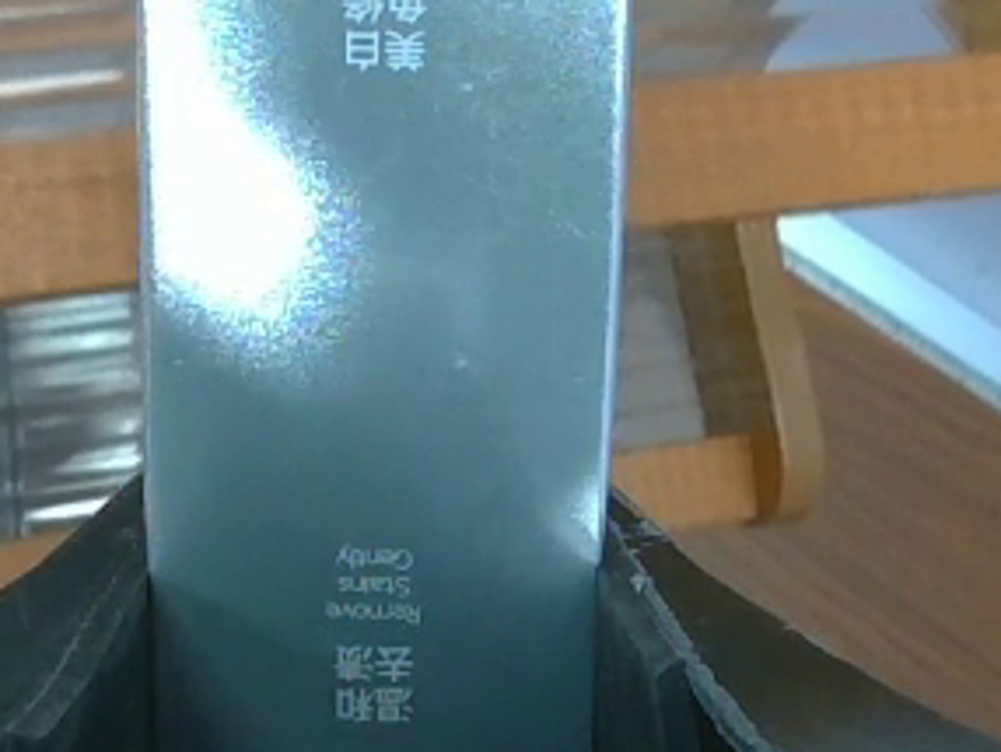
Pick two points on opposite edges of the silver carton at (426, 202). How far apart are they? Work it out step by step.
Physical span ≈ 3.7 cm
Edge pixels: (141, 202), (621, 202)
Span in pixels = 621 − 141 = 480 px
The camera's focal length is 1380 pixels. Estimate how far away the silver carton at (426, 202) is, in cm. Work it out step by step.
Distance from the camera = focal length × physical span ÷ span in pixels = 1380 × 3.7 ÷ 480 = 10.6 cm
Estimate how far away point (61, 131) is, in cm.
17.7
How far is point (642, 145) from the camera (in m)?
0.186
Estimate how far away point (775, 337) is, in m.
0.313
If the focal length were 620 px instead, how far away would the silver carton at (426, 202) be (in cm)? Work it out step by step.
Distance from the camera = focal length × physical span ÷ span in pixels = 620 × 3.7 ÷ 480 = 4.8 cm
